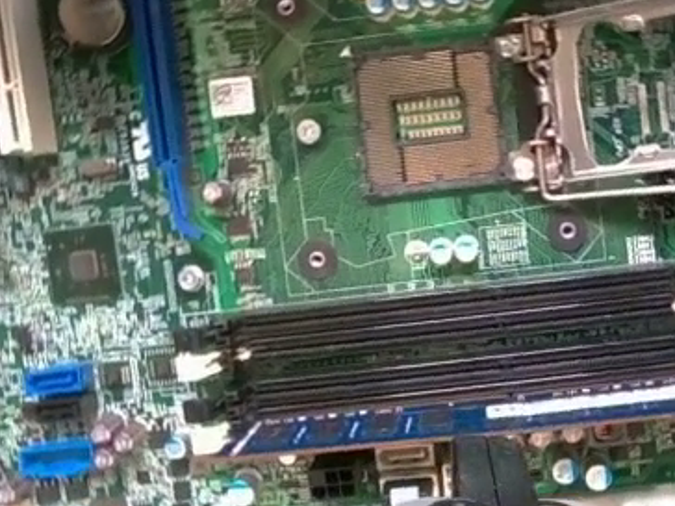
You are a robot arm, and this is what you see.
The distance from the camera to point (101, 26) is 22 cm.
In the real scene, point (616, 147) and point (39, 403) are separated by 19 cm, point to point.
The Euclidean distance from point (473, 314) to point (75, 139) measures 13 cm.
